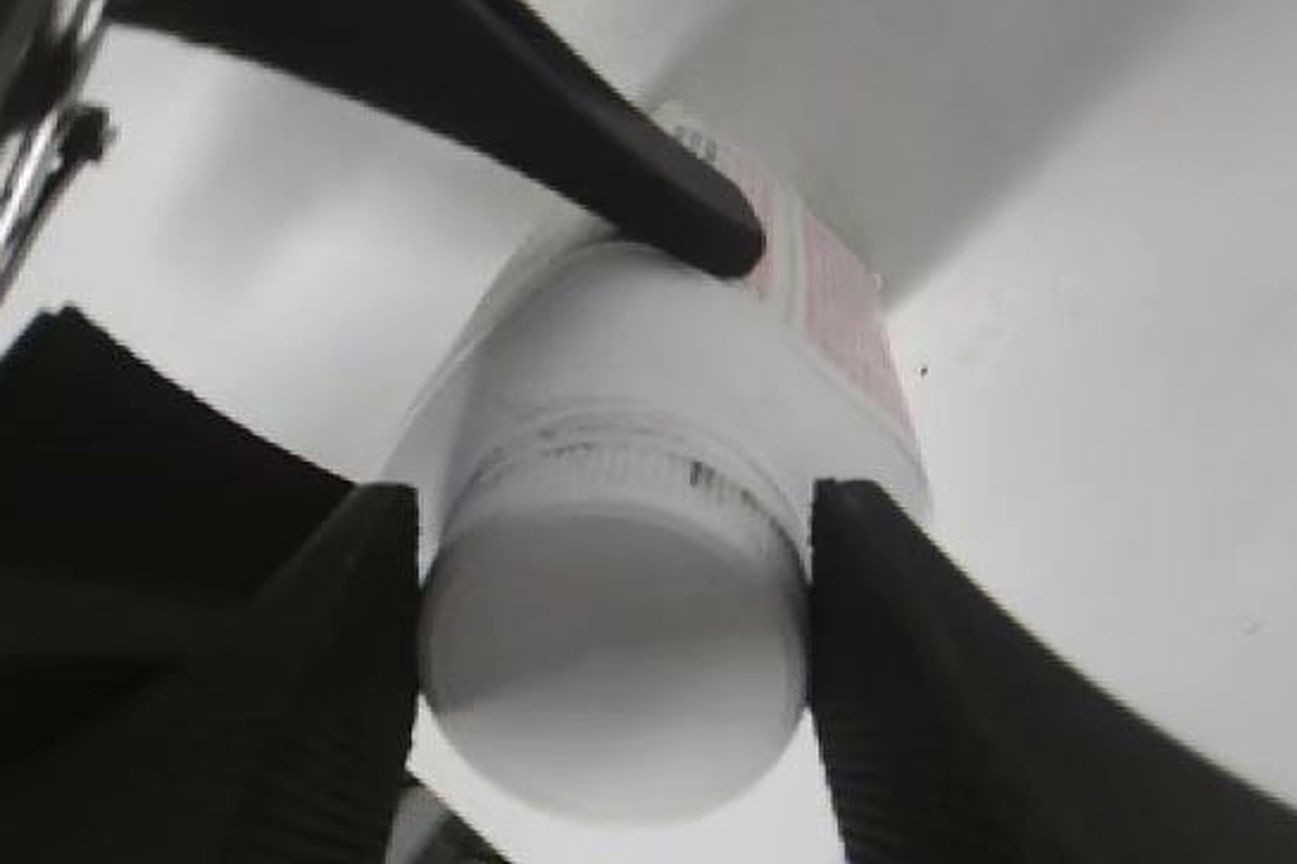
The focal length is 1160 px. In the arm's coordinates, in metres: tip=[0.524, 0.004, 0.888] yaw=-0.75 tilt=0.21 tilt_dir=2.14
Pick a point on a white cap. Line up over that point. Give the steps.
White cap: at (615, 653)
Going straight down, the gripper lands at: (620, 570)
Gap right in the image ≈ 0.001 m
Gap up in the image ≈ 0.000 m
Image right, in the arm's axes = (cos(yaw), sin(yaw)) = (cos(-0.75), sin(-0.75)) = (0.732, -0.682)
Image up, in the arm's axes = (-sin(yaw), cos(yaw)) = (0.682, 0.732)
Move = gap right · image right + gap up · image up = 0.001 · (0.732, -0.682) + 0.000 · (0.682, 0.732) = (0.001, -0.001) m
New position = tip + move = (0.524, 0.004) + (0.001, -0.001) = (0.525, 0.003) m
Distance to move = √(0.001² + (-0.001)²) = 0.001 m
Lined up already (within 0.02 m)? 0.001 < 0.02, so yes
